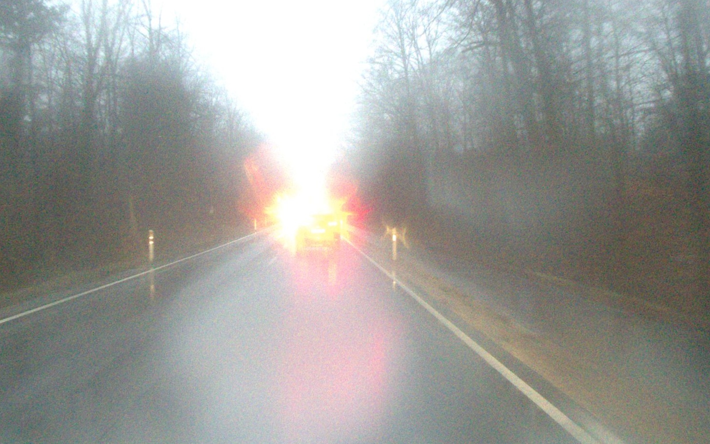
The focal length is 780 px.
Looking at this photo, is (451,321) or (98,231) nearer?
(451,321)

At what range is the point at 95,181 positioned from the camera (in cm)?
4287

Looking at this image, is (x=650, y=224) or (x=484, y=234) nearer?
(x=650, y=224)

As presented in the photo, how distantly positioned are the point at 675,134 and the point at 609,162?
4.09 m

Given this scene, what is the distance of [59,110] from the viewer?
3370 cm

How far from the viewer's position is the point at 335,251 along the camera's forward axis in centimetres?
2959

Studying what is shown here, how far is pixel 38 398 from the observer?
6.55m

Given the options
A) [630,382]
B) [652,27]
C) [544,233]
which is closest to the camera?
[630,382]

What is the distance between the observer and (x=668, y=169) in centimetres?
2088

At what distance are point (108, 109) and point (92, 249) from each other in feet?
22.3

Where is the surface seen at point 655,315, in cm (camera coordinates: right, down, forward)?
(497, 148, 1302)

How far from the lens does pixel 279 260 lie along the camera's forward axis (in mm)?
29135

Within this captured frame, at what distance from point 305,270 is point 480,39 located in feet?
44.9

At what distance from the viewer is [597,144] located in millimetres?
25223

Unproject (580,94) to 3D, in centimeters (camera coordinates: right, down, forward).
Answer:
(728, -391, 2524)

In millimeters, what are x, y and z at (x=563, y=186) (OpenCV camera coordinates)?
(10313, -1675, 38853)

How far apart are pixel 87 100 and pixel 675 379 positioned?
39756mm

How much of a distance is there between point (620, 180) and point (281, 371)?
19718mm

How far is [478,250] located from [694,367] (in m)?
20.4

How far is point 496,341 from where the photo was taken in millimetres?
9726

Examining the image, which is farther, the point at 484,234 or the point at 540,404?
the point at 484,234

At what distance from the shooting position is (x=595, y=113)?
80.7 ft

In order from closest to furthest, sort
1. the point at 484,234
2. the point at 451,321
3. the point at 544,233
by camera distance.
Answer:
the point at 451,321 → the point at 544,233 → the point at 484,234
